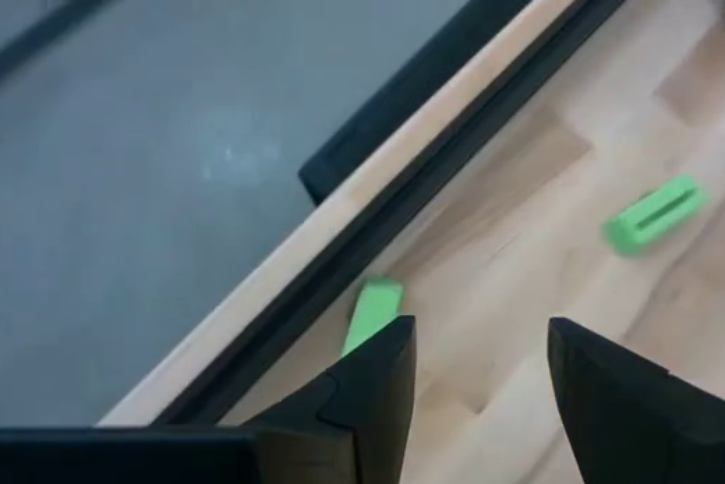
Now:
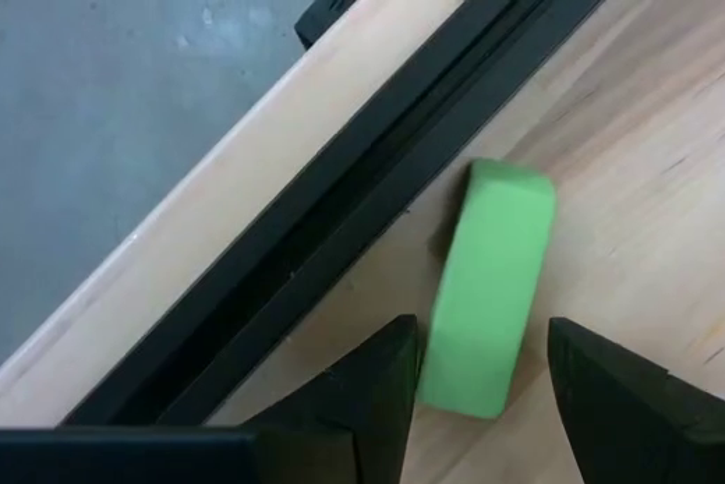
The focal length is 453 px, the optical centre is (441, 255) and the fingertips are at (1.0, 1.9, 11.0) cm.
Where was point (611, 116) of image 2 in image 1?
[434, 252]
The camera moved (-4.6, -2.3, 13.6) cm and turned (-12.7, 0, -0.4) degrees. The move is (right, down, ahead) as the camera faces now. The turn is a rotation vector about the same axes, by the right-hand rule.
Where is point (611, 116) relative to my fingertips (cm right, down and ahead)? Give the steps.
Same point in image 1: (434, 252)
Lens distortion: small
Without the rotation = (434, 252) rotated by (12.7, 0, 0.4) degrees = (434, 150)
Disparity in x = 434 - 611 = -177 px
Pixels from centre = 434 - 441 = -7 px
Depth = (focal length * move right - pixels from centre * move ahead) / disparity = (453 * (-4.6) - (-7) * 13.6) / (-177) = (-2083.8 - (-95.2)) / (-177) = -1988.6 / (-177) = 11.2 cm
Right of the camera = (x - centre x) * depth / focal length = (611 - 441) * 11.2 / 453 = 4.2 cm
Down from the camera = (y - centre y) * depth / focal length = (116 - 255) * 11.2 / 453 = -3.4 cm
Offset = (right, down, depth) - fingertips = (4.2, -3.4, 11.2) - (1.0, 1.9, 11.0) = (3.2, -5.3, 0.2) cm
Between the fingers? no
